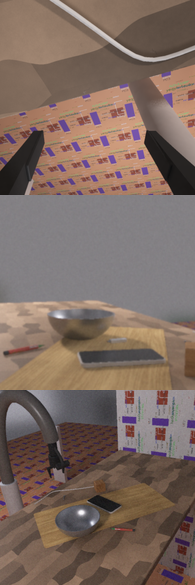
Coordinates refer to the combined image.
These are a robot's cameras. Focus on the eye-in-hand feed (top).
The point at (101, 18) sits 0.12 metres from the camera.
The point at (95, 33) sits 0.12 metres from the camera.
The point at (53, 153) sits 1.64 metres from the camera.
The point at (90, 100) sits 1.27 metres from the camera.
